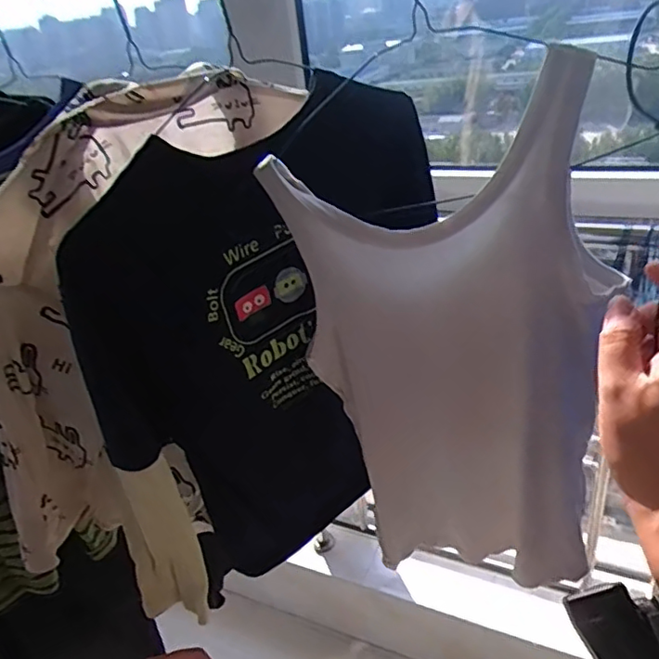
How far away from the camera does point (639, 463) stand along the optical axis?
0.30m

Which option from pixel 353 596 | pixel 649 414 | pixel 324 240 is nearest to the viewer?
pixel 649 414

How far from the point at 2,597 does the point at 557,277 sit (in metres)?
0.74

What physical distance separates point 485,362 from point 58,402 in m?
0.42

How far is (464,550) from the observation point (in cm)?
67.0

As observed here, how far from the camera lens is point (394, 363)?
0.57 meters

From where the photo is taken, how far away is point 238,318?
1.801 ft

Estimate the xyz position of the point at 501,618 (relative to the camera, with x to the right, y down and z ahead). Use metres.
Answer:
(0.420, 0.705, 1.414)

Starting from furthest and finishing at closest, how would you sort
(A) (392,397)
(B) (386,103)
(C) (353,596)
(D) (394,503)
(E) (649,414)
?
(C) (353,596) → (D) (394,503) → (A) (392,397) → (B) (386,103) → (E) (649,414)

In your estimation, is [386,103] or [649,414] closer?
[649,414]

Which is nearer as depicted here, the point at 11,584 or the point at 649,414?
the point at 649,414

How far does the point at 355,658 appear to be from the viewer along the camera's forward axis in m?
1.50

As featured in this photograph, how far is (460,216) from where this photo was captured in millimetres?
470

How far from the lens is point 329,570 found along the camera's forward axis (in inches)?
60.98

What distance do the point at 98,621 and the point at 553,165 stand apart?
0.89 metres

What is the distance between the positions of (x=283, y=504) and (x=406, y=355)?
258mm

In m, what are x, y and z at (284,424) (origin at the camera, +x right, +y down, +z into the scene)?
(-0.050, 0.105, 0.641)

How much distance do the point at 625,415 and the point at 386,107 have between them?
351mm

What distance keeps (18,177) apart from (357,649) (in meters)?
1.44

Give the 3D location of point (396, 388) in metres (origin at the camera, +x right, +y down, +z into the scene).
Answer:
(0.069, 0.060, 0.591)

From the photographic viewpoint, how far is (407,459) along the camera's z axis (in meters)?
0.64

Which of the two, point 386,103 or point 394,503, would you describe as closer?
point 386,103

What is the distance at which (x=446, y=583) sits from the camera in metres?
1.47
